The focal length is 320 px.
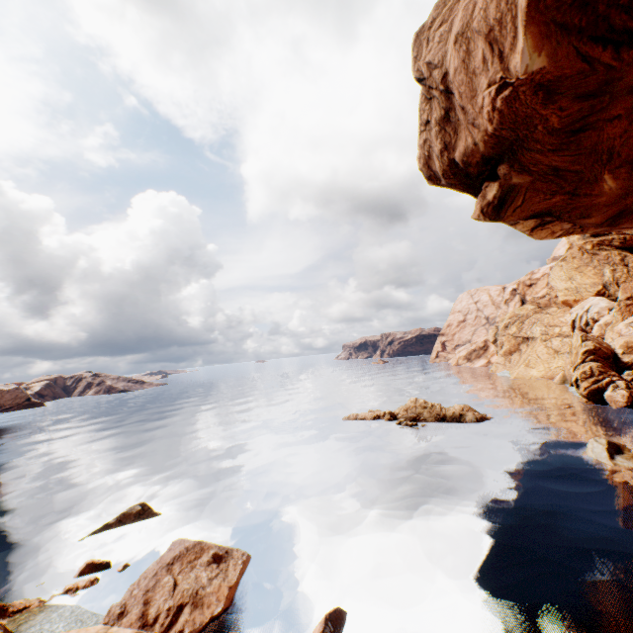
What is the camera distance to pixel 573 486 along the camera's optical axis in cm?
1930

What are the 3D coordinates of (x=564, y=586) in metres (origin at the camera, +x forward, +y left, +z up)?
(12.01, -9.40, -10.23)

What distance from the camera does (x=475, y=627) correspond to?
10688mm

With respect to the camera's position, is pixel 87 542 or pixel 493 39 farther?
pixel 87 542

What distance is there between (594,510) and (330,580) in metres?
14.3

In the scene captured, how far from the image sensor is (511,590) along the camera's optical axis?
12.0 m

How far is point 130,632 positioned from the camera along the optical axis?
13.0 feet

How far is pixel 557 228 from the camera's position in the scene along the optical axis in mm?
23797

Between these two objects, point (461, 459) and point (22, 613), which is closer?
point (22, 613)

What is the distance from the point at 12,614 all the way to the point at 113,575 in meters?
3.53

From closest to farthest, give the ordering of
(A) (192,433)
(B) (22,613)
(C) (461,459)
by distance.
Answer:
1. (B) (22,613)
2. (C) (461,459)
3. (A) (192,433)

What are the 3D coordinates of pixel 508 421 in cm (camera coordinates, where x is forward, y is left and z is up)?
(3394, -2063, -1129)

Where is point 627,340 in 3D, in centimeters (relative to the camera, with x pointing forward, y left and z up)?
(3884, -3818, -297)

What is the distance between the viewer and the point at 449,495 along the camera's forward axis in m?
19.7

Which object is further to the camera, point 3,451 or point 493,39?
point 3,451

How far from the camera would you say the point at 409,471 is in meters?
23.9

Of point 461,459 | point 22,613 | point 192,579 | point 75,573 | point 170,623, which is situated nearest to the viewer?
point 170,623

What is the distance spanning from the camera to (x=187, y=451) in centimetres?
3522

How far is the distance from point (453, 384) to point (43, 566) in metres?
62.9

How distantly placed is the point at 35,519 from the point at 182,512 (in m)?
11.0

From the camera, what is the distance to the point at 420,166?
86.4 feet

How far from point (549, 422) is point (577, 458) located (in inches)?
403

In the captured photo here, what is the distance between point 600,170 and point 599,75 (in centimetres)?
536
